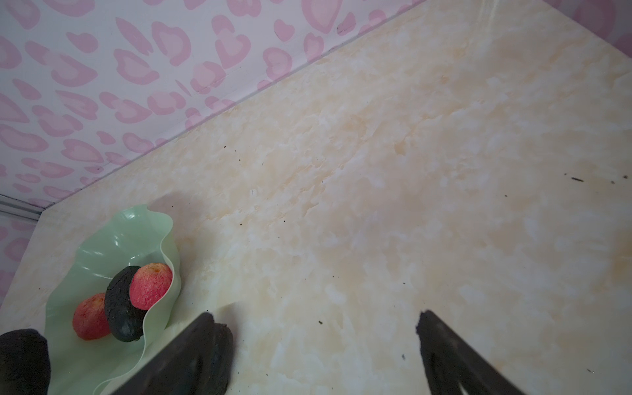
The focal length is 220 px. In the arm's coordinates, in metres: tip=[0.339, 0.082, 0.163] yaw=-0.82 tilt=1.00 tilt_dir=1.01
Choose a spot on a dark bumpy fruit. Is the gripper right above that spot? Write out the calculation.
Dark bumpy fruit: at (123, 316)
Going straight down, the gripper lands at: (370, 321)
Offset right in the image: about -0.300 m
Offset up in the image: about 0.009 m
Image right, in the arm's axes = (cos(yaw), sin(yaw)) = (cos(-0.82), sin(-0.82)) = (0.682, -0.731)
Image up, in the arm's axes = (-sin(yaw), cos(yaw)) = (0.731, 0.682)
Move = offset right * image right + offset up * image up = -0.300 * (0.682, -0.731) + 0.009 * (0.731, 0.682) = (-0.198, 0.225) m
Target = tip + move = (0.339, 0.082) + (-0.198, 0.225) = (0.141, 0.307) m
Length of the move = sqrt((-0.198)^2 + 0.225^2) = 0.300 m
Lined up (within 0.02 m)? 0.300 >= 0.02, so no
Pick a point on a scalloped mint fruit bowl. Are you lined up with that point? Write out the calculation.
Scalloped mint fruit bowl: at (135, 239)
Going straight down, the gripper lands at: (370, 321)
Offset right in the image: about -0.353 m
Offset up in the image: about 0.113 m
Image right, in the arm's axes = (cos(yaw), sin(yaw)) = (cos(-0.82), sin(-0.82)) = (0.682, -0.731)
Image up, in the arm's axes = (-sin(yaw), cos(yaw)) = (0.731, 0.682)
Move = offset right * image right + offset up * image up = -0.353 * (0.682, -0.731) + 0.113 * (0.731, 0.682) = (-0.158, 0.335) m
Target = tip + move = (0.339, 0.082) + (-0.158, 0.335) = (0.181, 0.417) m
Length of the move = sqrt((-0.158)^2 + 0.335^2) = 0.370 m
Lined up (within 0.02 m)? 0.370 >= 0.02, so no
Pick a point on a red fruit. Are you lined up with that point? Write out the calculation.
Red fruit: at (152, 278)
Going straight down, the gripper lands at: (370, 321)
Offset right in the image: about -0.249 m
Offset up in the image: about 0.047 m
Image right, in the arm's axes = (cos(yaw), sin(yaw)) = (cos(-0.82), sin(-0.82)) = (0.682, -0.731)
Image up, in the arm's axes = (-sin(yaw), cos(yaw)) = (0.731, 0.682)
Move = offset right * image right + offset up * image up = -0.249 * (0.682, -0.731) + 0.047 * (0.731, 0.682) = (-0.135, 0.214) m
Target = tip + move = (0.339, 0.082) + (-0.135, 0.214) = (0.204, 0.296) m
Length of the move = sqrt((-0.135)^2 + 0.214^2) = 0.253 m
Lined up (within 0.02 m)? 0.253 >= 0.02, so no
